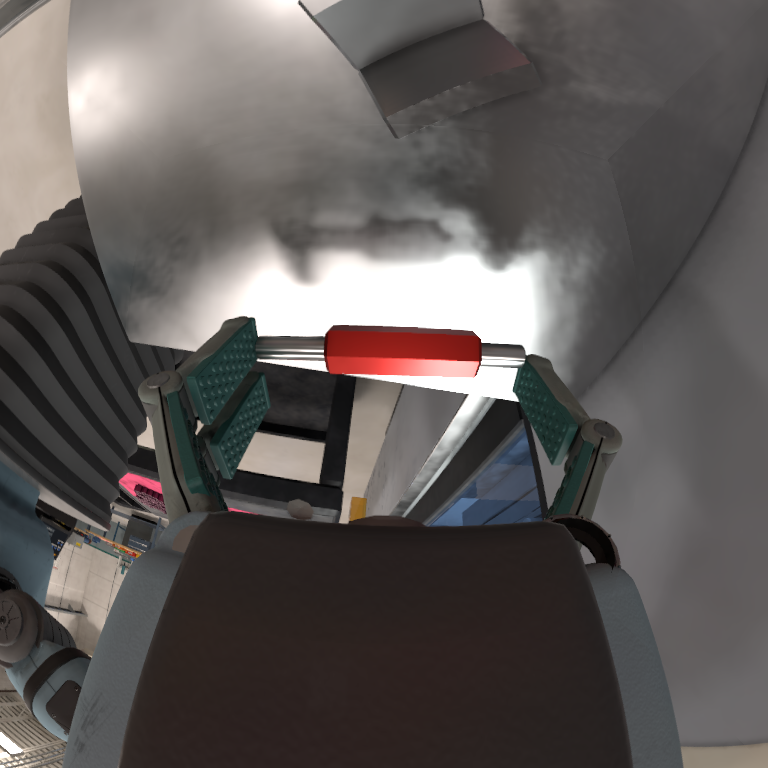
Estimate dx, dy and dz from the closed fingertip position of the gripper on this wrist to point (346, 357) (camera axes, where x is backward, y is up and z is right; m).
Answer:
(0.011, 0.005, -0.016)

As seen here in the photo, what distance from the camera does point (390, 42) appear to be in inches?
2.29

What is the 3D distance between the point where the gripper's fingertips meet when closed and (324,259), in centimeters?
6.2

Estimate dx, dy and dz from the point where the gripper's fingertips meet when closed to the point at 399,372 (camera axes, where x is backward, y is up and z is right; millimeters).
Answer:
(5, 0, 4)

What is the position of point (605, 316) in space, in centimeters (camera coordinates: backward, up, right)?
(-15.6, 3.8, 12.5)

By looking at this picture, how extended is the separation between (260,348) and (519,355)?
0.104 m

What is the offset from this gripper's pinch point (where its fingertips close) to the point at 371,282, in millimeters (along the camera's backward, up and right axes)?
(-20, 44, -8)

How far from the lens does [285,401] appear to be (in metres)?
1.582

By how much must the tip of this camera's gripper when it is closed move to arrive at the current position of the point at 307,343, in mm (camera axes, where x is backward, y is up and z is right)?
(7, 11, -32)

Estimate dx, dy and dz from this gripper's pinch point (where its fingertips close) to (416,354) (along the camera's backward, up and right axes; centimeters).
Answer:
(1.1, 0.7, 1.0)

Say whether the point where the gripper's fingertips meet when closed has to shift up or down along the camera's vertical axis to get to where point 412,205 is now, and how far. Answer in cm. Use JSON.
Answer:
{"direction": "up", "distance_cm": 6.9}

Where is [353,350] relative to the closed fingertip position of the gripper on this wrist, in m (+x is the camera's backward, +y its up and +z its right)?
(0.011, 0.008, -0.014)

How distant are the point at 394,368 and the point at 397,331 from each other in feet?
0.046

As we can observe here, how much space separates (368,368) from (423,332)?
0.082 ft

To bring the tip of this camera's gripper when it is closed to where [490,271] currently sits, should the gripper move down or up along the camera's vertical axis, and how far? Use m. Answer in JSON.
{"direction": "up", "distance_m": 0.048}

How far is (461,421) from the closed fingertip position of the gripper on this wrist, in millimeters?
381

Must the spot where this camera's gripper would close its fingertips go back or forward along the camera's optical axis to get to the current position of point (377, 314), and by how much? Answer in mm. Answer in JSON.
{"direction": "forward", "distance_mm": 35}

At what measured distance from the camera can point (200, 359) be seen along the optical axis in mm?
94

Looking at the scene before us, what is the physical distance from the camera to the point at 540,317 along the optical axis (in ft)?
0.530

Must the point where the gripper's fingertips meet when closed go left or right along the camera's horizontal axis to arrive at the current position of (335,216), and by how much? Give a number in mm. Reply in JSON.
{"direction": "left", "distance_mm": 23}
